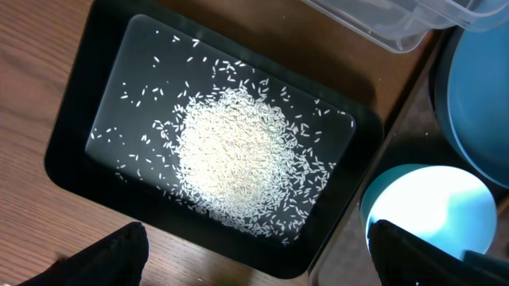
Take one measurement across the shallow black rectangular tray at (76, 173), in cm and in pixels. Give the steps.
True span ≈ 27.6 cm
Edges: (69, 78), (350, 199)
Apparent span = √((350 - 69)² + (199 - 78)²) = 306 px
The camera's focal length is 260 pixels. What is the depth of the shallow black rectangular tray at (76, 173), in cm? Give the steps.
Depth = focal length × true span / apparent span = 260 × 27.6 / 306 = 23.5 cm
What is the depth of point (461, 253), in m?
0.252
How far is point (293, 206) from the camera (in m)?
0.282
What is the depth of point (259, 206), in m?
0.281
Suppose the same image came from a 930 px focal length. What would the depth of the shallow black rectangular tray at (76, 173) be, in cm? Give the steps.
Depth = focal length × true span / apparent span = 930 × 27.6 / 306 = 83.9 cm
